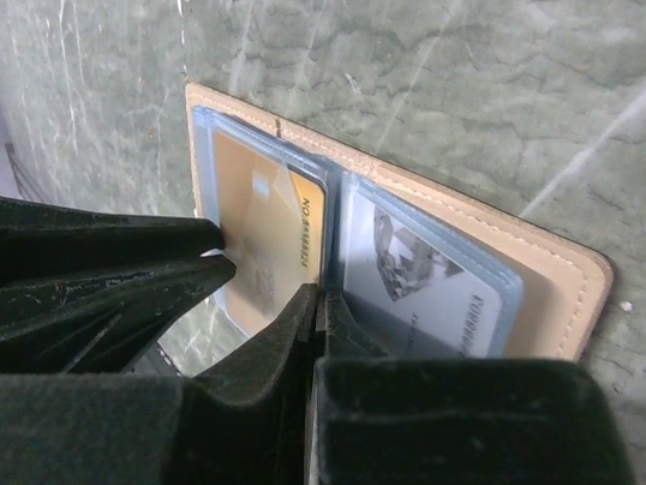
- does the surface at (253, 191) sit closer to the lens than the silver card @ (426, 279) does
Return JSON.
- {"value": false}
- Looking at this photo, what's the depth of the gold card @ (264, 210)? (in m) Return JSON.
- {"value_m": 0.160}
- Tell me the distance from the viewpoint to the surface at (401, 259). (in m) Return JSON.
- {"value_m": 0.123}
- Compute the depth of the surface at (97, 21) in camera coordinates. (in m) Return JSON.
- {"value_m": 0.244}
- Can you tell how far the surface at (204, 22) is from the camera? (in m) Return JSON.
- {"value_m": 0.167}
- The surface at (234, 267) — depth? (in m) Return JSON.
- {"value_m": 0.187}
